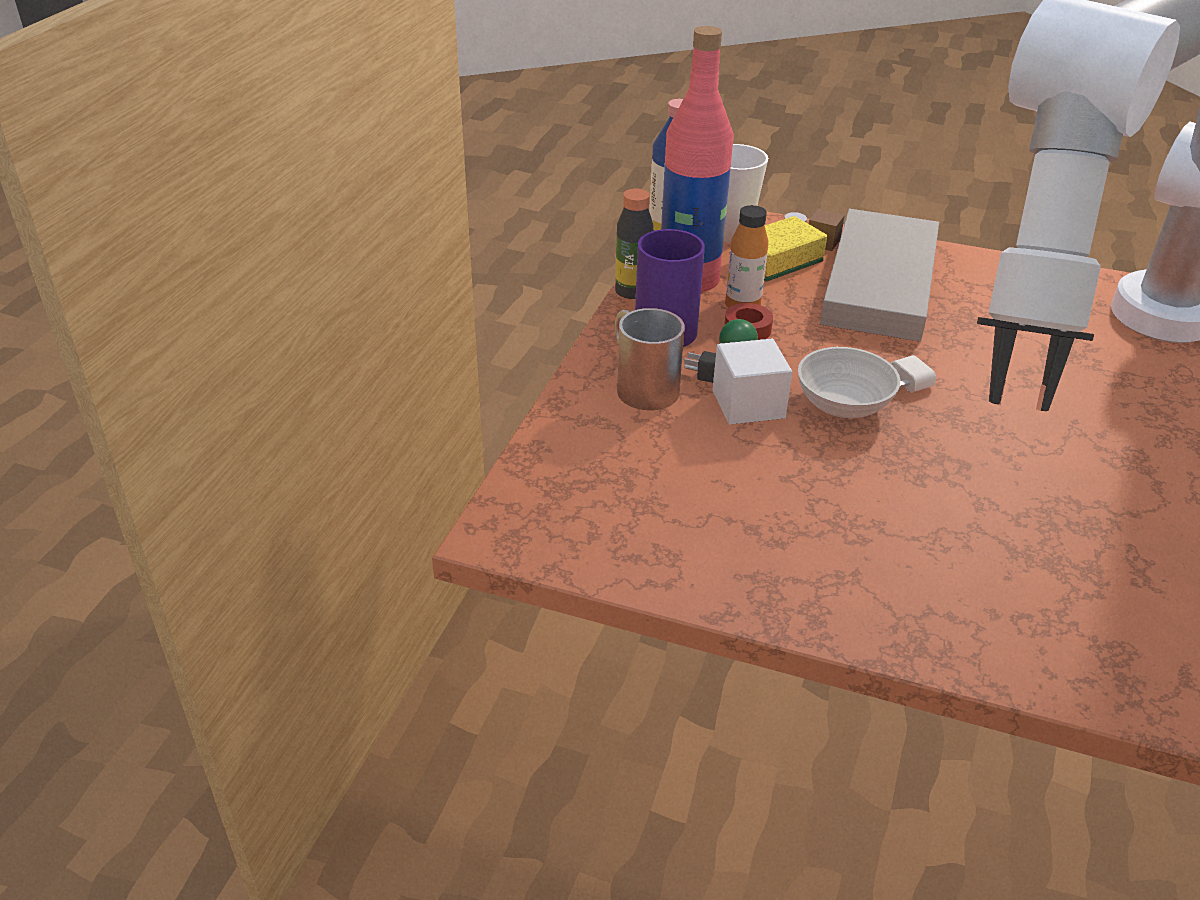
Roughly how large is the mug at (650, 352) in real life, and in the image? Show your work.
True span: about 10.6 cm
Endpoints: (650, 308), (650, 409)
Apparent span = 409 - 308 = 101 px
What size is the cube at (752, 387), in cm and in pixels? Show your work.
True span: about 8.2 cm
Endpoints: (748, 341), (756, 421)
Apparent span = sqrt((756 - 748)^2 + (421 - 341)^2) = 80 px
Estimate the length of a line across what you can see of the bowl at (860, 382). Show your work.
True span: about 10.2 cm
Endpoints: (800, 382), (899, 382)
Apparent span = 899 - 800 = 99 px
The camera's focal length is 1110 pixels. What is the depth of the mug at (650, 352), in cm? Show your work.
Distance from the camera = focal length * true span / apparent span = 1110 * 10.6 / 101 = 116.5 cm
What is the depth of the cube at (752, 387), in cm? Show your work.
Distance from the camera = focal length * true span / apparent span = 1110 * 8.2 / 80 = 113.8 cm
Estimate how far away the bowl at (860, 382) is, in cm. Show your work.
Distance from the camera = focal length * true span / apparent span = 1110 * 10.2 / 99 = 114.4 cm
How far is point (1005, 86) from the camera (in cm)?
412.4
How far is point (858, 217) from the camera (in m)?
1.434
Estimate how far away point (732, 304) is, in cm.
131.0
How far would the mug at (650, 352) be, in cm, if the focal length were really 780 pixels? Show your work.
Distance from the camera = focal length * true span / apparent span = 780 * 10.6 / 101 = 81.9 cm
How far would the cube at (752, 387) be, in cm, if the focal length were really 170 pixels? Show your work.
Distance from the camera = focal length * true span / apparent span = 170 * 8.2 / 80 = 17.4 cm
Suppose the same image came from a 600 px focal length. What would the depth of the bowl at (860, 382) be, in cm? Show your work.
Distance from the camera = focal length * true span / apparent span = 600 * 10.2 / 99 = 61.8 cm
